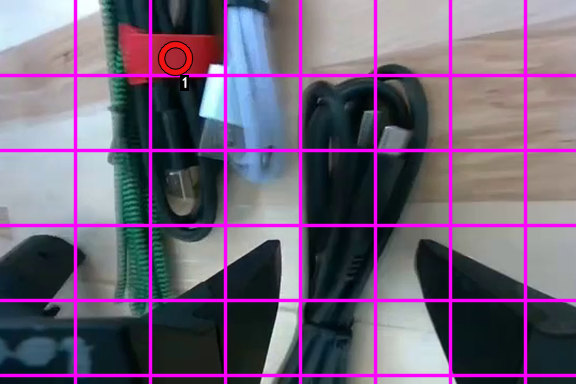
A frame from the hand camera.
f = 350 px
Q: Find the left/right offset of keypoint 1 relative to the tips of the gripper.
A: Measured left/right from the fingertips, keypoint 1 sits 2.2 inches to the left.
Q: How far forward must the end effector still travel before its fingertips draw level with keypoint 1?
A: The approach-axis offset between the TCP and keypoint 1 is 0.9 inches.
